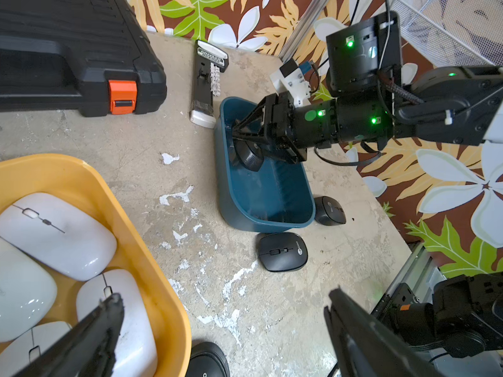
The TCP must translate sideways to align with the white mice located at <53, 231>, by 18.0 cm left.
For the fingers to line up with the black mice located at <281, 248>, the hand should shift 8.2 cm right.
The remaining forward travel before the fingers are even with the blue bin located at <264, 200> is 28.8 cm.
The Euclidean distance from the gripper fingertips to the yellow bin located at <80, 182> is 23.2 cm.
The along-axis distance from the fingertips to the black mice located at <281, 248> works out to 19.9 cm.
The off-center distance of the blue bin located at <264, 200> from the gripper centerline is 6.6 cm right.
